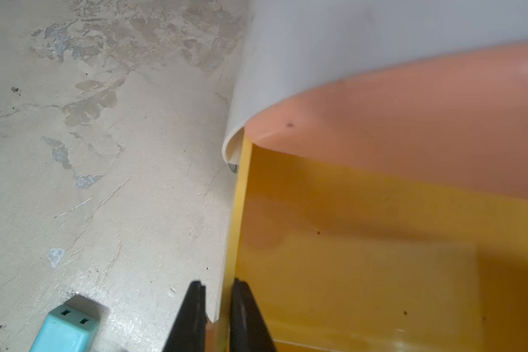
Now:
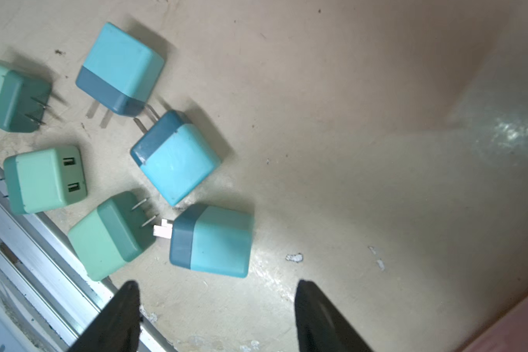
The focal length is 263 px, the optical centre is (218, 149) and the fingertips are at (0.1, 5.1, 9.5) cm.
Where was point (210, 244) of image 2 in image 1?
out of view
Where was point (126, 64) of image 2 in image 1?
[67, 349]
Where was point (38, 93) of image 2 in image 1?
out of view
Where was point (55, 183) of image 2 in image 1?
out of view
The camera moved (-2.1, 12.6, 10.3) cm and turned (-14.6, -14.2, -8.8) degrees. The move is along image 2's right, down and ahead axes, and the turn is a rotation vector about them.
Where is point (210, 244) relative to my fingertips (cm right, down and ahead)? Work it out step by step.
Same point in image 1: out of view, so can't triangulate
Estimated depth: about 14.6 cm
Right of the camera: about -0.4 cm
Down from the camera: about 4.9 cm
From the fingertips = (right, down, depth) - fingertips = (-0.4, 4.9, 14.6) - (0.1, 5.1, 9.5) = (-0.5, -0.2, 5.1) cm
Between the fingers? no
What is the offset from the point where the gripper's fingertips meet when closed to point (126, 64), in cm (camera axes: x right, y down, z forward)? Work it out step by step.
Same point in image 1: (67, 349)
Lens distortion: small, but non-square pixels can throw off triangulation
Estimated depth: about 16.8 cm
Right of the camera: about -5.9 cm
Down from the camera: about -5.1 cm
From the fingertips = (right, down, depth) - fingertips = (-5.9, -5.1, 16.8) - (0.1, 5.1, 9.5) = (-6.0, -10.2, 7.3) cm
Between the fingers? no
